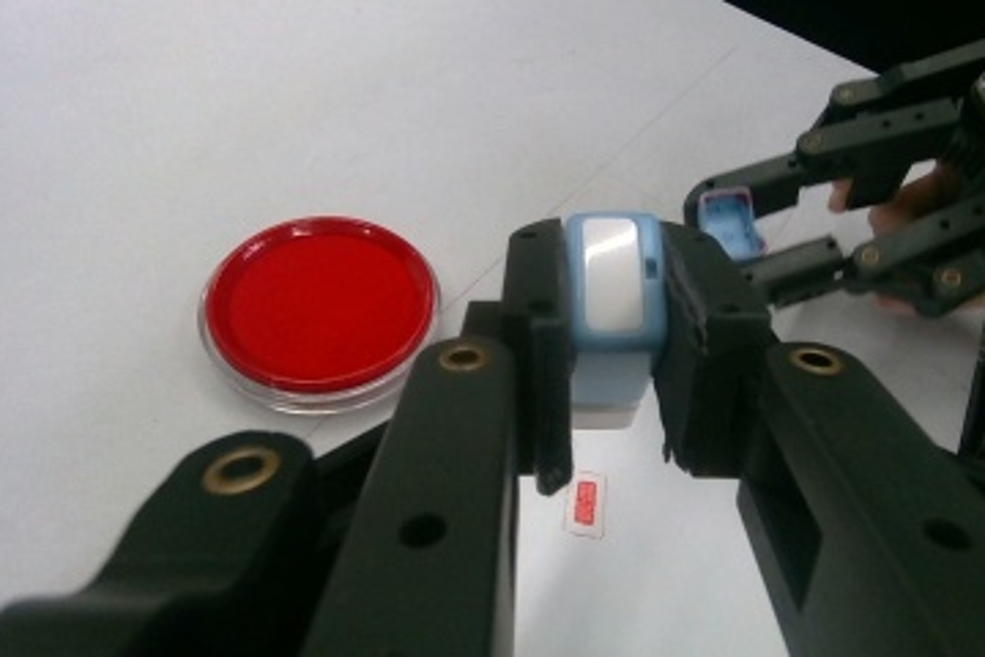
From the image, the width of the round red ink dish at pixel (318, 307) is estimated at 0.075 metres.
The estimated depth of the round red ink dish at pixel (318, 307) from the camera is 0.207 metres.
